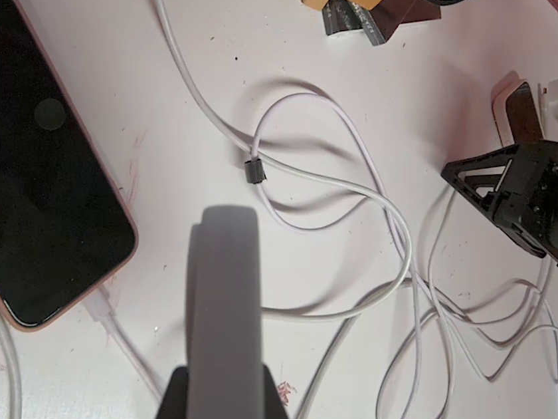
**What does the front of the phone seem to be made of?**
It seems to be made of smooth, dark glass.

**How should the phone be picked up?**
Grip it gently by its edges and avoid pressing on the screen.

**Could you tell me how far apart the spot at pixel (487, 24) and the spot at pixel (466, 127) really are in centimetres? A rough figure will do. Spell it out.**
twelve centimetres

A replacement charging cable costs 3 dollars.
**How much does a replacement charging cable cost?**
3 dollars

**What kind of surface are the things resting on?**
A pale, slightly marked flat surface

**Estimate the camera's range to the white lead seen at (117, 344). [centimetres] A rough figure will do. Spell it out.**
twenty-five centimetres

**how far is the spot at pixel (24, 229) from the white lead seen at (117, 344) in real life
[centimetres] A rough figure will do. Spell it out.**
eight centimetres

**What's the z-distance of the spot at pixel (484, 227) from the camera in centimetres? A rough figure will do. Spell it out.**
fifty-one centimetres

